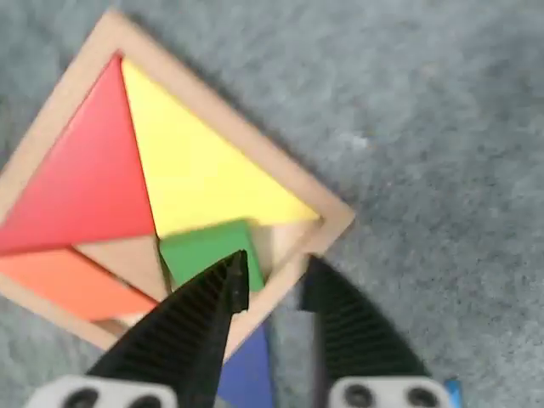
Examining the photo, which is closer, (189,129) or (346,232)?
(189,129)

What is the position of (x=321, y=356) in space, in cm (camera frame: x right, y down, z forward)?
(1.2, 3.5, 8.5)

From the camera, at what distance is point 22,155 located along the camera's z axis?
146mm

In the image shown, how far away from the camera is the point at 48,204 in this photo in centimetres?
15.2

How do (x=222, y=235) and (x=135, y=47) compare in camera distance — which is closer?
(x=135, y=47)

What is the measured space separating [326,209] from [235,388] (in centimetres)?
10.7

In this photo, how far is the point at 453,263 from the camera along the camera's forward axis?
18.9 cm

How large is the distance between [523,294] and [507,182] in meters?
0.064

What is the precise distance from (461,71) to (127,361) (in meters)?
0.160

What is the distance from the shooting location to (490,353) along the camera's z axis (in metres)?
0.209

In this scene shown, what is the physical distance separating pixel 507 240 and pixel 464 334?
0.055 metres

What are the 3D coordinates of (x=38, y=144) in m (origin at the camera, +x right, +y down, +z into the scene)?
(-0.085, -0.021, 0.145)

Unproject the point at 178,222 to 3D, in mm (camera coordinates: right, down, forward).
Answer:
(-37, 9, 160)

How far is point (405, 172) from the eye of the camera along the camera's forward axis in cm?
17.2

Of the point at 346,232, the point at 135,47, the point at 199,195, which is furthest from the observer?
the point at 346,232

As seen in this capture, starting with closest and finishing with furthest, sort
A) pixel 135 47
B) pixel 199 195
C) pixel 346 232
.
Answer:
pixel 135 47
pixel 199 195
pixel 346 232

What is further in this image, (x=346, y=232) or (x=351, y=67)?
(x=346, y=232)

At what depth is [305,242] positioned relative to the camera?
16.9 cm

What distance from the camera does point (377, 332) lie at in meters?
0.092

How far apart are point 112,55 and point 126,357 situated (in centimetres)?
10.3

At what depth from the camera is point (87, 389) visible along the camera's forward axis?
0.073 metres

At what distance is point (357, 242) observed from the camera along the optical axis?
0.181 metres

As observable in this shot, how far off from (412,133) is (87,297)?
158 millimetres
